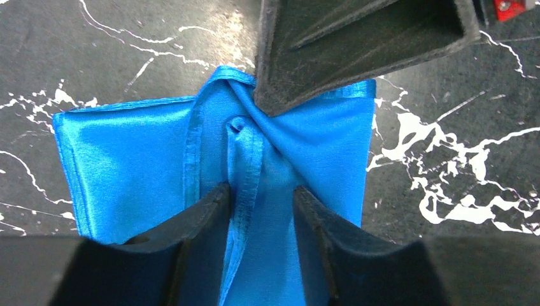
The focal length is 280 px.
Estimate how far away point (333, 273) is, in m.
0.061
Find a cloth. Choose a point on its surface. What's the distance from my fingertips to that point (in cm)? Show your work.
Where the fingertips would meet: pixel (260, 188), depth ≈ 14.9 cm
Cloth: pixel (149, 151), depth ≈ 13.6 cm
Forward = object depth - fingertip depth = 13.6 - 14.9 = -1.3 cm
Right of the fingertips ≈ -5.5 cm
Down from the fingertips ≈ -2.0 cm
Total distance = √(forward² + right² + down²) = √((-1.3)² + (-5.5)² + (-2.0)²) = 6.0 cm
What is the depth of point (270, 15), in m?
0.088
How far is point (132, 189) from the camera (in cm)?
13.9
